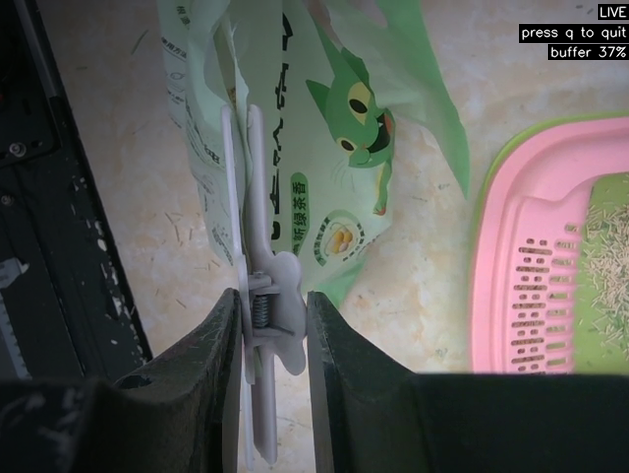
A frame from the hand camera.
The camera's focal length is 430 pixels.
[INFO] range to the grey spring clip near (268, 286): 15.2 centimeters
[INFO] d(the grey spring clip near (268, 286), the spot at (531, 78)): 35.5 centimeters
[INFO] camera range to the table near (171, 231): 39.8 centimeters
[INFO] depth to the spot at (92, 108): 39.1 centimeters
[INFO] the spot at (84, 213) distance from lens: 39.5 centimeters
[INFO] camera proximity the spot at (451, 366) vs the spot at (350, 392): The spot at (350, 392)
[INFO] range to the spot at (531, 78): 38.9 centimeters
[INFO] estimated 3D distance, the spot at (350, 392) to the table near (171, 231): 36.4 centimeters
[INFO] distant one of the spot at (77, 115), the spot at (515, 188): The spot at (77, 115)
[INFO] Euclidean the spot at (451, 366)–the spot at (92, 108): 41.8 centimeters
